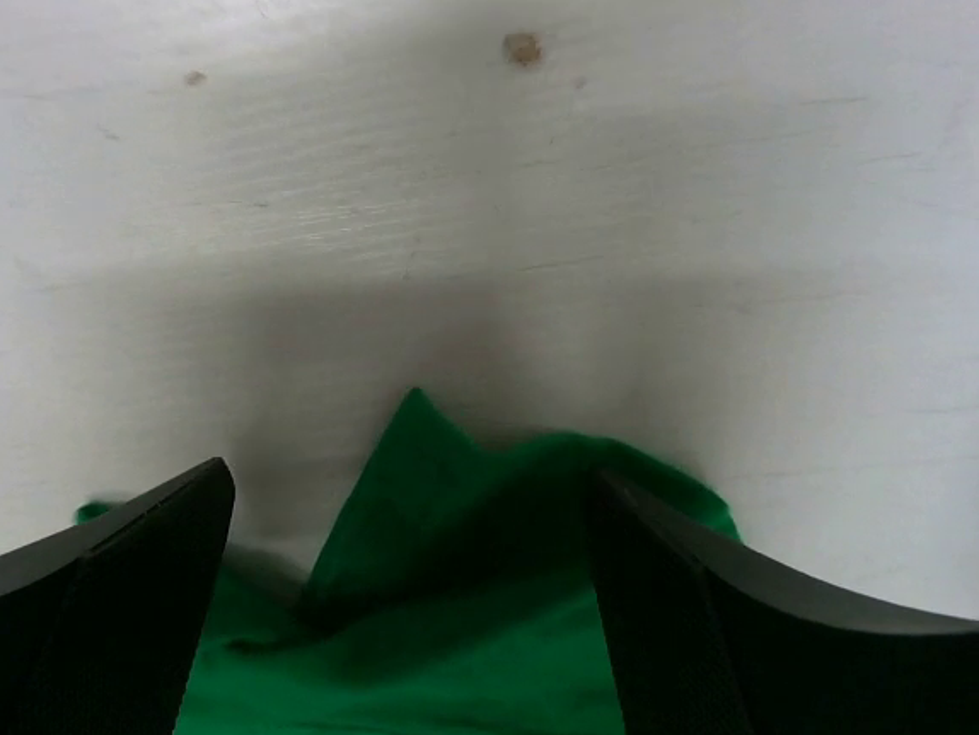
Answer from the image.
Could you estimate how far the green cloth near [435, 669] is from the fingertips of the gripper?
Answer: ~5.9 cm.
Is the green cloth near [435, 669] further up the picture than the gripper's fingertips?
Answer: No.
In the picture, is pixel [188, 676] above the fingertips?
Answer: No.
